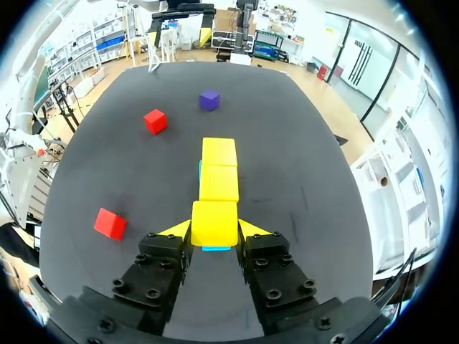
Query: In this image, is the yellow cube located at <214, 218> narrower than 7 cm?
Result: yes
Query: If I drew a straight line from the yellow cube located at <214, 218> to the small purple cube located at <209, 98>, how long would it be? Measure in cm.
Result: Approximately 25.3 cm.
Query: Guess how far the red cube located at <110, 223> is from the lens. Measure in cm.
Result: 13.5 cm from the camera.
Query: Need to know the nearer one: the small purple cube located at <209, 98> or the yellow cube located at <214, 218>.
Result: I'd say the yellow cube.
